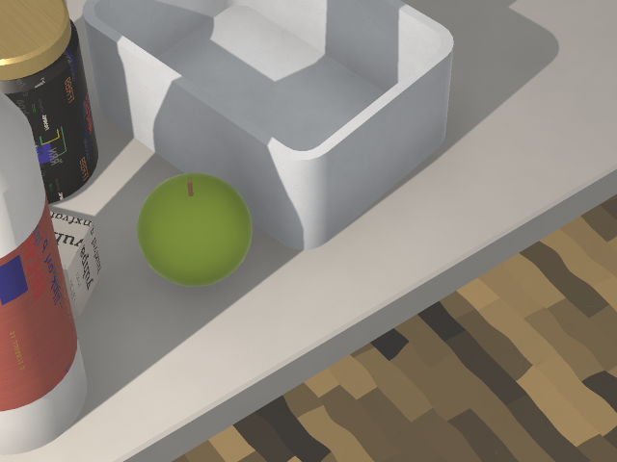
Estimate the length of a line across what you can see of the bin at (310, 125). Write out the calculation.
Real size ≈ 19.6 cm
Endpoints: (118, 125), (445, 125)
Apparent size = 445 − 118 = 327 px
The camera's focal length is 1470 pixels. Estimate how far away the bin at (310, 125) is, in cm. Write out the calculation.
Distance from the camera = focal length × real size ÷ apparent size = 1470 × 19.6 ÷ 327 = 88.1 cm
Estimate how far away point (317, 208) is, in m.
0.80
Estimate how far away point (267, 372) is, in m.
0.78
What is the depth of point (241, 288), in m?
0.81
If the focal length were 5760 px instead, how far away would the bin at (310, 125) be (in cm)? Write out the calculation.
Distance from the camera = focal length × real size ÷ apparent size = 5760 × 19.6 ÷ 327 = 345.2 cm
